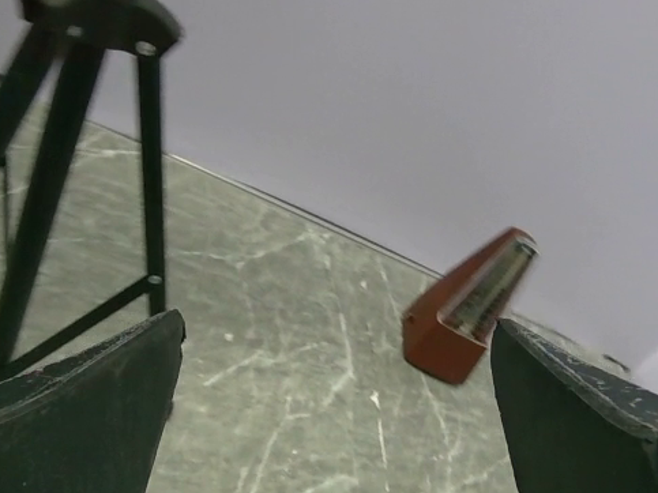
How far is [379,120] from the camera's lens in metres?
0.750

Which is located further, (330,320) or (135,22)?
(330,320)

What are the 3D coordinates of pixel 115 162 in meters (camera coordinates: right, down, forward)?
(-0.261, -0.102, 0.667)

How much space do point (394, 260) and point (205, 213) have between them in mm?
308

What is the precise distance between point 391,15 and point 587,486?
26.51 inches

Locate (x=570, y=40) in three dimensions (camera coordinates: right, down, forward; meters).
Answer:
(0.311, -0.266, 0.676)

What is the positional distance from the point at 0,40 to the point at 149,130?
21.36 inches

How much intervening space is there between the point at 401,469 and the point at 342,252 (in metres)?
0.337

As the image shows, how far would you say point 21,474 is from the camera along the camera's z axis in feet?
0.267

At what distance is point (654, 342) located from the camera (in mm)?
987

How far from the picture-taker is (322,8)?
0.667 m

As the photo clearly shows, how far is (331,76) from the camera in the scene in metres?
0.716

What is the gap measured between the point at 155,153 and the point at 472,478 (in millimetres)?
485

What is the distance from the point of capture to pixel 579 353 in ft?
3.144

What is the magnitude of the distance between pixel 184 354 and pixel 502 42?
541mm

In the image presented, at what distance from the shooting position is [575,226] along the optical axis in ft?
2.766

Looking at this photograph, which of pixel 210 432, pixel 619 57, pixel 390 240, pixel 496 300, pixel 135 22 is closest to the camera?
pixel 135 22

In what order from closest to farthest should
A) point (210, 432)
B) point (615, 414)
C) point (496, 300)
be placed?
point (615, 414)
point (210, 432)
point (496, 300)

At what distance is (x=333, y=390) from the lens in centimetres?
56.9

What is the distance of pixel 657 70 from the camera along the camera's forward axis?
69.3cm

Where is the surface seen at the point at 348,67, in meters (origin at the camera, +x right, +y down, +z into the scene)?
(0.026, -0.235, 0.708)

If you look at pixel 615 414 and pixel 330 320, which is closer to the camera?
pixel 615 414

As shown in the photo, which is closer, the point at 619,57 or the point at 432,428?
the point at 432,428
